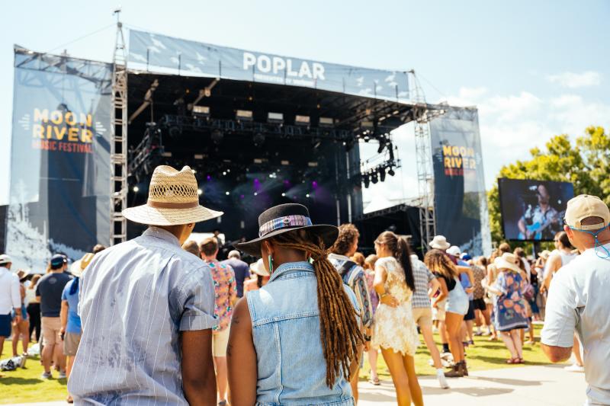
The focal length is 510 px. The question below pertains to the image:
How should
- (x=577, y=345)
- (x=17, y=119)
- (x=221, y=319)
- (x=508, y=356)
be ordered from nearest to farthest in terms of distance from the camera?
(x=221, y=319) → (x=577, y=345) → (x=508, y=356) → (x=17, y=119)

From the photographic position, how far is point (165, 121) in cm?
1717

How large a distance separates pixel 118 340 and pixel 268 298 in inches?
20.4

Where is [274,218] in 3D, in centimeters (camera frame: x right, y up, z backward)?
(-12, -6, -192)

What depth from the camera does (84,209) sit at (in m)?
13.7

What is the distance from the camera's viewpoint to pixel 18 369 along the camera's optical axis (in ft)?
26.7

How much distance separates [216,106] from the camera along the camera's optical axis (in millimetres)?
20438

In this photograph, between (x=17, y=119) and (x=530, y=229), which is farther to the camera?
(x=530, y=229)

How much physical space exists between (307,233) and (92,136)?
44.3ft

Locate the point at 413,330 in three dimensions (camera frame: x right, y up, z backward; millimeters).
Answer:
(1001, -1181, -4719)

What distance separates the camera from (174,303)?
1.77 metres

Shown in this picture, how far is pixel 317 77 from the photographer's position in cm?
1688

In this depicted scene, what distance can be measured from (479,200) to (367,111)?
222 inches

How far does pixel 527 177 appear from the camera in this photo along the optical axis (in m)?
31.1

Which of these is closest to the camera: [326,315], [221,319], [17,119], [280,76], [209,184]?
[326,315]

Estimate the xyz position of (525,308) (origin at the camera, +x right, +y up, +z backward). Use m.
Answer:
(3.41, -1.62, -7.90)

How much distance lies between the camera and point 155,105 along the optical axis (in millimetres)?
19766

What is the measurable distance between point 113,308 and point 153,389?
0.31 m

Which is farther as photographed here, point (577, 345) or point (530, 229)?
point (530, 229)

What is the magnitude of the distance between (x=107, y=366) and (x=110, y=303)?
210mm

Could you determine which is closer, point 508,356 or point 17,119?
point 508,356

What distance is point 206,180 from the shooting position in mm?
25188

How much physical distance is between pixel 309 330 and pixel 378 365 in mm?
6645
